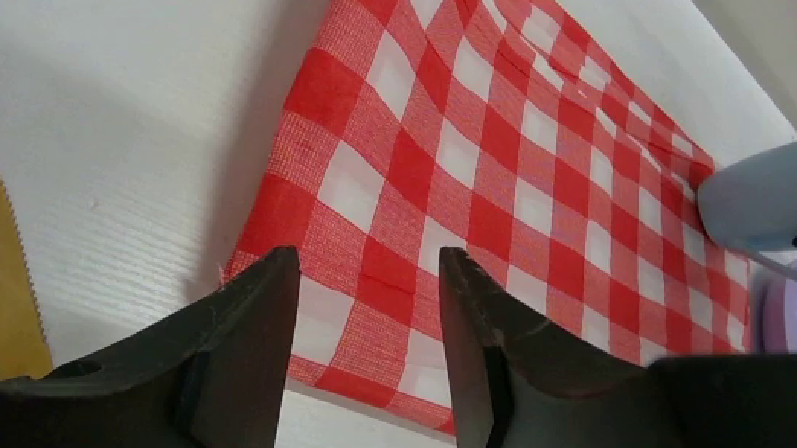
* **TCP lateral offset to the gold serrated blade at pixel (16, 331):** 11 centimeters left
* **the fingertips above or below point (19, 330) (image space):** above
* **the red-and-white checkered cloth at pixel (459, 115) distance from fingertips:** 18 centimeters
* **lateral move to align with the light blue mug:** 28 centimeters right
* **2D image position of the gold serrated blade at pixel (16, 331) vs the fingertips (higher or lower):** lower
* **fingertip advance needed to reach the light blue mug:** 18 centimeters
